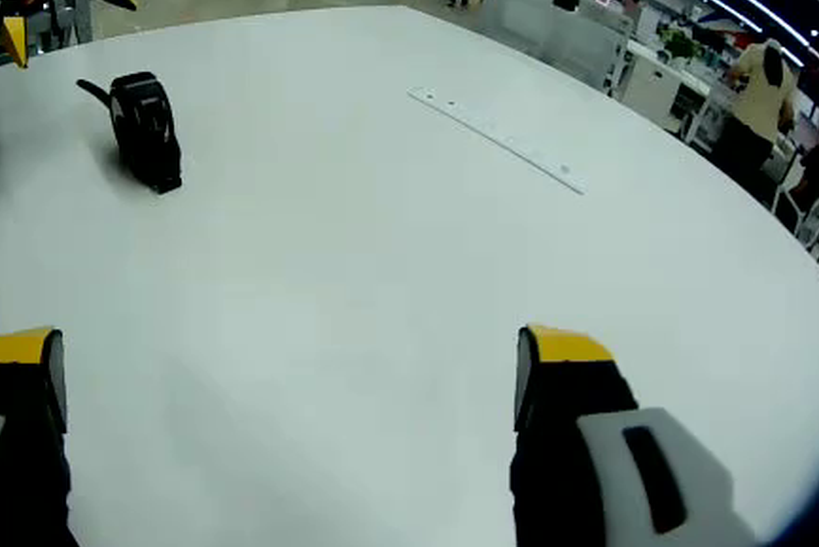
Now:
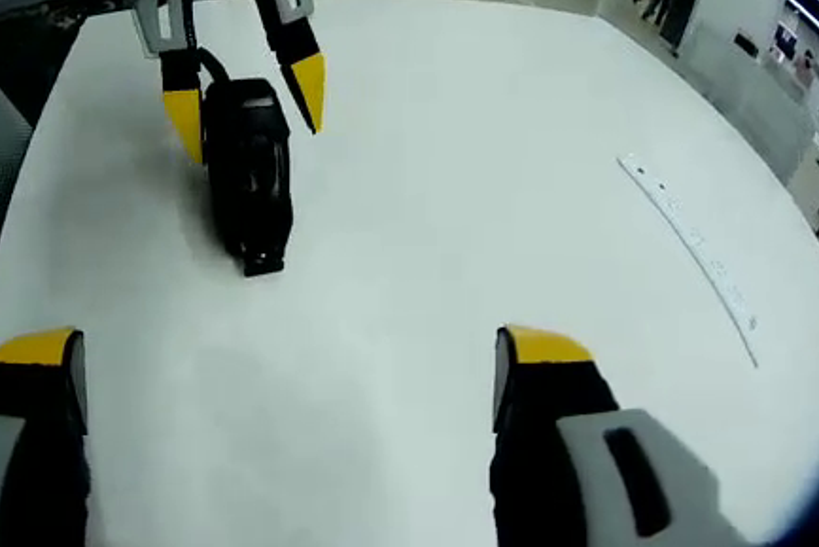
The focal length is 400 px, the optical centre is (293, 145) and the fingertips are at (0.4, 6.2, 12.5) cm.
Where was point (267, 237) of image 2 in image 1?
[169, 164]
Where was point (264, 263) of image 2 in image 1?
[170, 182]
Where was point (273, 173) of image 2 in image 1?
[165, 120]
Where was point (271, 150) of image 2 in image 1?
[161, 105]
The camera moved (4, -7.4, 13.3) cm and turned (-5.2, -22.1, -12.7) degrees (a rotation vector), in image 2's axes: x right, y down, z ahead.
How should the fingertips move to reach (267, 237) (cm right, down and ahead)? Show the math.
In image 1: (169, 164)
Lens distortion: small
Corrected for the turn = (169, 164) rotated by (5.2, 22.1, 12.7) degrees = (329, 118)
Parallax in y = 118 - 237 = -119 px
Pixels from centre = 118 - 145 = -27 px
Depth = (focal length * move down - pixels from centre * move ahead) / parallax = (400 * (-7.4) - (-27) * 13.3) / (-119) = (-2960 - (-359.1)) / (-119) = -2600.9 / (-119) = 21.9 cm
Right of the camera = (x - centre x) * depth / focal length = (267 - 293) * 21.9 / 400 = -1.4 cm
Down from the camera = (y - centre y) * depth / focal length = (237 - 145) * 21.9 / 400 = 5.0 cm
Offset = (right, down, depth) - fingertips = (-1.4, 5.0, 21.9) - (0.4, 6.2, 12.5) = (-1.8, -1.2, 9.4) cm
Would closing now pinch that exact spot? no
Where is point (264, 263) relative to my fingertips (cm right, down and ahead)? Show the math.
In image 1: (170, 182)
Lens distortion: small
Corrected for the turn = (170, 182) rotated by (5.2, 22.1, 12.7) degrees = (326, 135)
Parallax in y = 135 - 263 = -128 px
Pixels from centre = 135 - 145 = -10 px
Depth = (focal length * move down - pixels from centre * move ahead) / parallax = (400 * (-7.4) - (-10) * 13.3) / (-128) = (-2960 - (-133)) / (-128) = -2827 / (-128) = 22.1 cm
Right of the camera: about -1.7 cm
Down from the camera: about 6.7 cm
Offset = (right, down, depth) - fingertips = (-1.7, 6.7, 22.1) - (0.4, 6.2, 12.5) = (-2.1, 0.5, 9.6) cm
Would closing now pinch that exact spot? no
